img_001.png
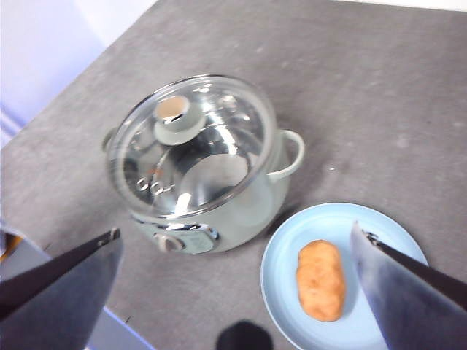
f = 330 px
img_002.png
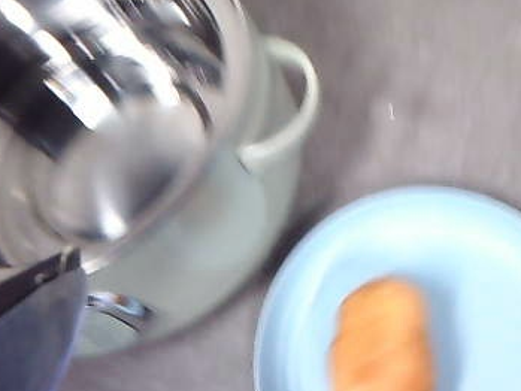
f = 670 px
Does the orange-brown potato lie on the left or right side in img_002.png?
right

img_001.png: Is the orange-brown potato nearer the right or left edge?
right

